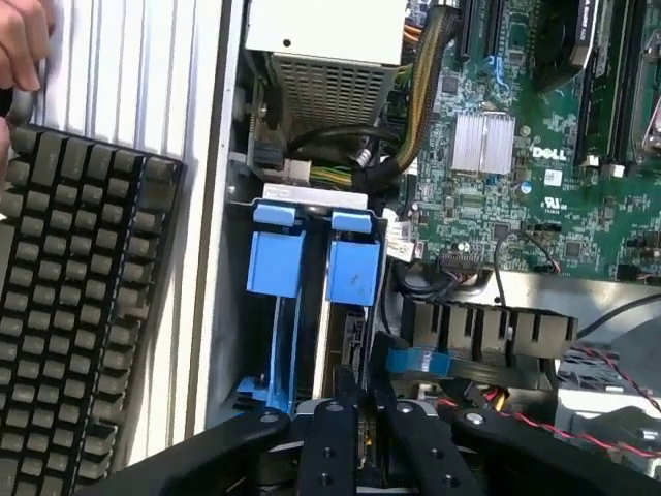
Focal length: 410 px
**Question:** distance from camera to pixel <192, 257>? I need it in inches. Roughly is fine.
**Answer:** About 13 in

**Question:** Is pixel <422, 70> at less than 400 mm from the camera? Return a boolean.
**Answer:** True

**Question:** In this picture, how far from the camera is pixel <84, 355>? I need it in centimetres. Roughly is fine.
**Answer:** About 30 cm

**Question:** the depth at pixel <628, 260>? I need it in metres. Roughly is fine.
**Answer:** About 0.32 m

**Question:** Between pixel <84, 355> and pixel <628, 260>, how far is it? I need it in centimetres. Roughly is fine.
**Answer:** About 43 cm

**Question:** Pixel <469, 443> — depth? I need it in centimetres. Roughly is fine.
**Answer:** About 10 cm

